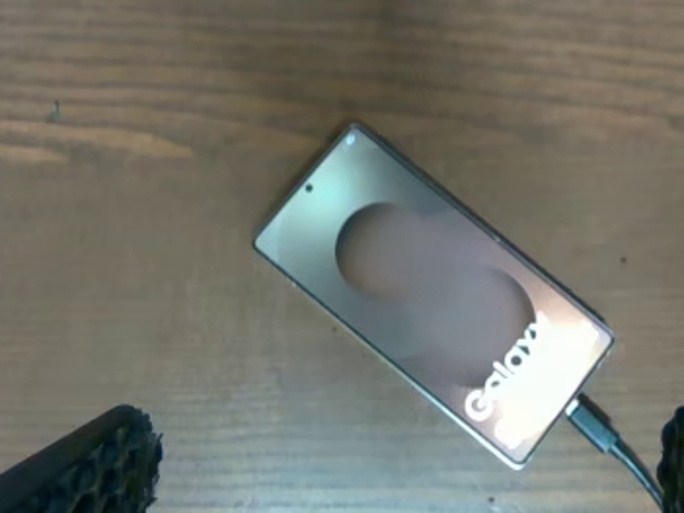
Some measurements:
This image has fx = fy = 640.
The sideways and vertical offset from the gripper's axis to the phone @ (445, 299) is 15mm right and 89mm down.
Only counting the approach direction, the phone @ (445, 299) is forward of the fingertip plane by 177mm.
